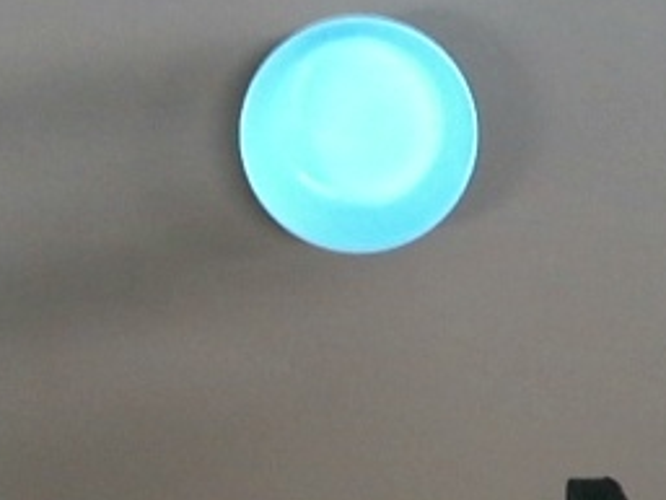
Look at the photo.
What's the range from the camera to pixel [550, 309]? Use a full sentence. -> Pixel [550, 309] is at a depth of 57.5cm.
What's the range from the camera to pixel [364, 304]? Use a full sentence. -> Pixel [364, 304] is at a depth of 57.6cm.
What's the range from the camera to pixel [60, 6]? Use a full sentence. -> Pixel [60, 6] is at a depth of 52.8cm.
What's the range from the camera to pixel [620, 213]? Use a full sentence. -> Pixel [620, 213] is at a depth of 55.8cm.
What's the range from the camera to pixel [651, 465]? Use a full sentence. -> Pixel [651, 465] is at a depth of 60.1cm.
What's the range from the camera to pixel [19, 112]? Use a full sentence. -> Pixel [19, 112] is at a depth of 54.6cm.
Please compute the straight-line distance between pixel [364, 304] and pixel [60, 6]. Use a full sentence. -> As the crow flies, pixel [364, 304] to pixel [60, 6] is 23.5cm.
